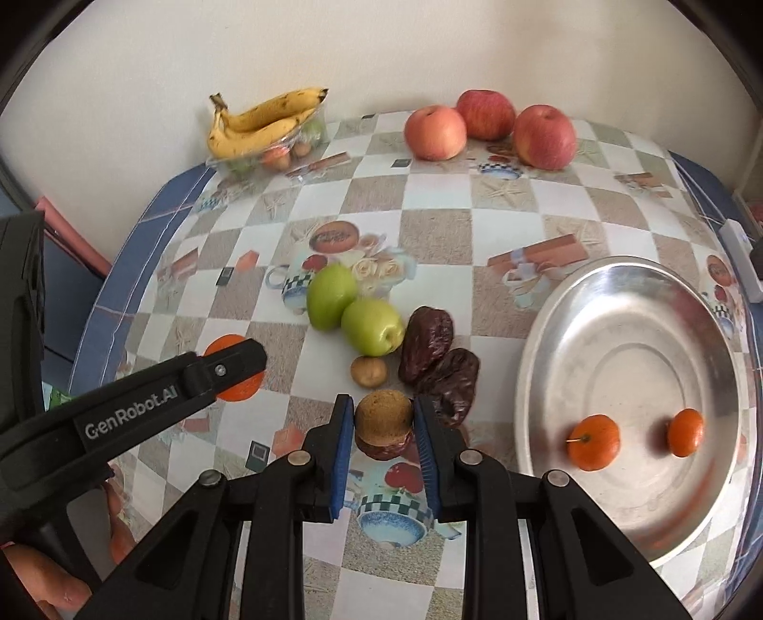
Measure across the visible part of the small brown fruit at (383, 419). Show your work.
Real size ≈ 2.6 cm
Opposite edges: (378, 446), (389, 389)
Apparent size = √((389 - 378)² + (446 - 389)²) = 58 px
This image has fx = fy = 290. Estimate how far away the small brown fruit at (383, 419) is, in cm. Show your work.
Depth = focal length × real size / apparent size = 290 × 2.6 / 58 = 13.0 cm
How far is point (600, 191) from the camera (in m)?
0.227
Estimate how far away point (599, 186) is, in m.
0.232
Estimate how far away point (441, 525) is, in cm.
15.7
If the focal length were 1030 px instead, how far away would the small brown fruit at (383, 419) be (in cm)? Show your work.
Depth = focal length × real size / apparent size = 1030 × 2.6 / 58 = 46.2 cm
